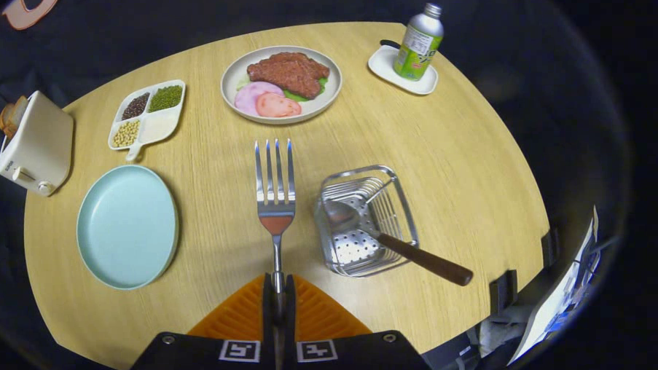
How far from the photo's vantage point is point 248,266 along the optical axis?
261 mm

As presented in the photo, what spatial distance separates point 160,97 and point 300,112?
273mm

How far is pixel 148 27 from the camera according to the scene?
0.341m

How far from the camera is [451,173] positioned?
0.341 meters

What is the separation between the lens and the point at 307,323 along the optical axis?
3.39 inches

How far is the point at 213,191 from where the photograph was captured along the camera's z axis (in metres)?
0.291

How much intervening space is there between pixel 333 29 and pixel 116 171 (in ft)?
1.905

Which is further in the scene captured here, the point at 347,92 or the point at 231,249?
the point at 347,92

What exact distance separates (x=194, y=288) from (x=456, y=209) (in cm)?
38.2

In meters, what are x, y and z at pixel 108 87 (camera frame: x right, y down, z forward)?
(-0.549, -0.298, 0.366)

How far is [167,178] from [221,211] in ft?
0.361

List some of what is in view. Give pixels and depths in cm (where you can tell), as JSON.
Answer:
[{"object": "holder", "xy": [367, 218], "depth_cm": 28.7}, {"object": "fork", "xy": [276, 218], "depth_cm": 14.9}, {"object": "bottle", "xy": [420, 44], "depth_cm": 32.6}, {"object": "plate", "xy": [127, 226], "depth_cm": 25.1}, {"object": "spoon", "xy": [390, 243], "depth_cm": 18.9}, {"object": "cream toaster", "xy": [37, 143]}]

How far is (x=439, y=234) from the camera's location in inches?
11.95

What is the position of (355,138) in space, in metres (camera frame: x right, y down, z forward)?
(0.040, -0.077, 0.343)

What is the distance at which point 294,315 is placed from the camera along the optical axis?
3.55 inches

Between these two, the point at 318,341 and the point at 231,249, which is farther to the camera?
the point at 231,249

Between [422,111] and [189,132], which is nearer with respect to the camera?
[189,132]

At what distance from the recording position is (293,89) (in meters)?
0.340
